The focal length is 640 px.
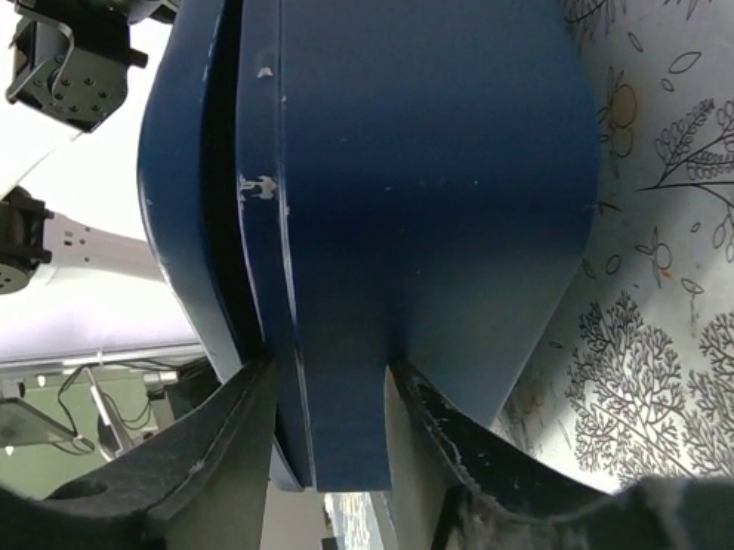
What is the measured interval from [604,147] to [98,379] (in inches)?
43.65

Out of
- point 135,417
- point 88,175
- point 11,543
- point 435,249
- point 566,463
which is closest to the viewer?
point 11,543

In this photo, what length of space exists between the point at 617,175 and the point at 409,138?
71 millimetres

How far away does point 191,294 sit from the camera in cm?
13.1

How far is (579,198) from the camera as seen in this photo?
0.113 meters

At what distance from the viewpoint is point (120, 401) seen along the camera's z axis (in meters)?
1.146

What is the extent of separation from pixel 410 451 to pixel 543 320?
0.058 metres

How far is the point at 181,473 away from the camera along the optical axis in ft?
0.261

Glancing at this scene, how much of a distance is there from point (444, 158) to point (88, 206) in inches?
38.83

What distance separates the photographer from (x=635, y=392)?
156 millimetres

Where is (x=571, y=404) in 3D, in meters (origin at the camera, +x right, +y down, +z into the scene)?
(0.059, 0.038, 0.189)

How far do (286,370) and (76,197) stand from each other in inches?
37.13

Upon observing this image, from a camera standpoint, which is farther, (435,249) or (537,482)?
(435,249)

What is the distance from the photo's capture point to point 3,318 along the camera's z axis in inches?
40.41

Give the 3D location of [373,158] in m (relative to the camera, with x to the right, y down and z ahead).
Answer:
(0.001, -0.020, 0.109)

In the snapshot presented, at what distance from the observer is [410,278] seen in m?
0.122

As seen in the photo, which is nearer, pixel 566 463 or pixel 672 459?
pixel 672 459

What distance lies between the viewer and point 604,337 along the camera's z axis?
0.169 m

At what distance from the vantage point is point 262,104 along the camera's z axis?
11.2cm

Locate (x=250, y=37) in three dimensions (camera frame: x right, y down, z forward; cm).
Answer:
(-2.2, -4.4, 12.0)

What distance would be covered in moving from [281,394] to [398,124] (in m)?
0.076

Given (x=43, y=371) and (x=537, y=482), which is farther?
(x=43, y=371)

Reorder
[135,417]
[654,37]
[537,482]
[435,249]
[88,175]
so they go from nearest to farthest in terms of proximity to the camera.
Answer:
[537,482]
[435,249]
[654,37]
[88,175]
[135,417]
